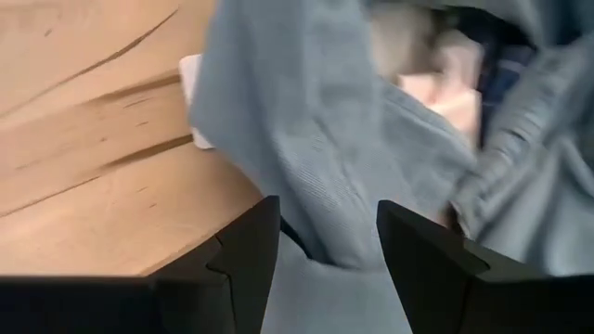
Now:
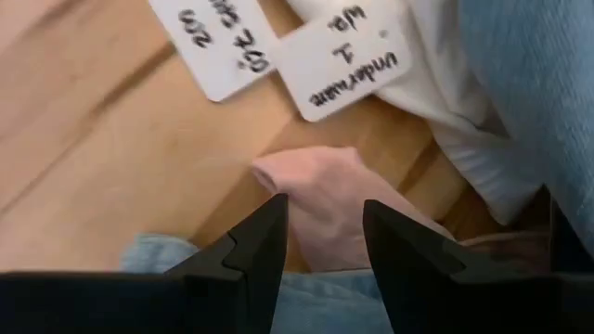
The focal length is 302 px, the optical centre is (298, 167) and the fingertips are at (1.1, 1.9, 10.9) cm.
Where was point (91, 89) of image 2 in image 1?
[108, 151]
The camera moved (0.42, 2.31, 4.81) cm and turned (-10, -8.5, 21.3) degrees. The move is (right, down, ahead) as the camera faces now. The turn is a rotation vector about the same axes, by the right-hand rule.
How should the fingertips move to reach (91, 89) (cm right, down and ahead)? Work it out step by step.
In image 1: (108, 151)
Lens distortion: small
Without the rotation = (108, 151) rotated by (10, 8.5, -21.3) degrees = (161, 160)
Disparity in y = 160 − 89 = 71 px
Pixels from centre = 160 − 167 = -7 px
Depth = (focal length × move down − pixels from centre × move ahead) ÷ disparity = (302 × 2.31 − (-7) × 4.81) ÷ 71 = (697.62 − (-33.67)) ÷ 71 = 731.29 ÷ 71 = 10.3 cm
Right of the camera = (x − centre x) × depth ÷ focal length = (91 − 298) × 10.3 ÷ 302 = -7.1 cm
Down from the camera = (y − centre y) × depth ÷ focal length = (89 − 167) × 10.3 ÷ 302 = -2.7 cm
From the fingertips = (right, down, depth) − fingertips = (-7.1, -2.7, 10.3) − (1.1, 1.9, 10.9) = (-8.2, -4.6, -0.6) cm
Between the fingers? no
